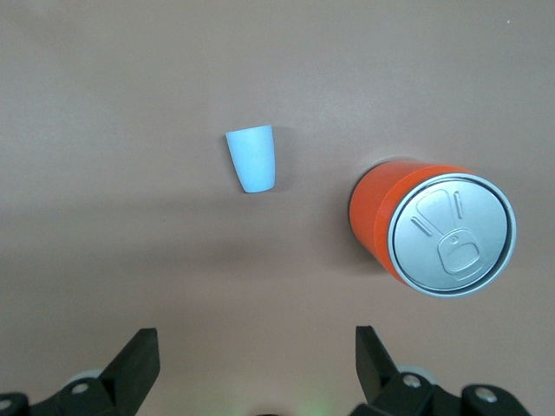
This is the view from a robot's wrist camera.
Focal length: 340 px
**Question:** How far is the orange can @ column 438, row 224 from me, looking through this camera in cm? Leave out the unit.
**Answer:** 42.4

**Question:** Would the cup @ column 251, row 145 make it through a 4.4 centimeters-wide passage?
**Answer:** No

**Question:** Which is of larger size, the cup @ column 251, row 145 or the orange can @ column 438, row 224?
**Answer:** orange can

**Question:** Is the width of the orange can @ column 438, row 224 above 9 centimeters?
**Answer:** Yes

